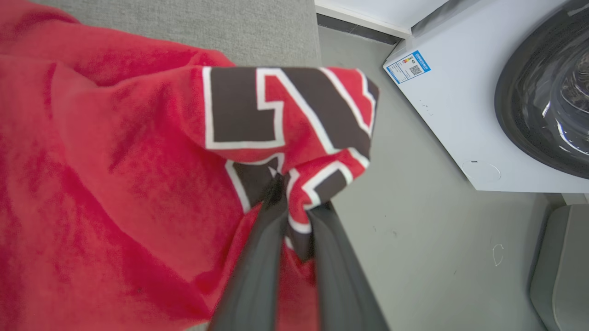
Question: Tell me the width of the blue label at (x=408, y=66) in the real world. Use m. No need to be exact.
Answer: 0.07m

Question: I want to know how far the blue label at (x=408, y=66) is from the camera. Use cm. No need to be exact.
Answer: About 68cm from the camera.

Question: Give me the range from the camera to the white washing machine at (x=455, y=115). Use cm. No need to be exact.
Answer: It's about 72cm away.

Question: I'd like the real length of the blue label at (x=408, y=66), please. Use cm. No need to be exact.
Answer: That's around 11cm.

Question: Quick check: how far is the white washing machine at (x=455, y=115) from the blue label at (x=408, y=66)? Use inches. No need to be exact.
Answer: Roughly 9in in a straight line.

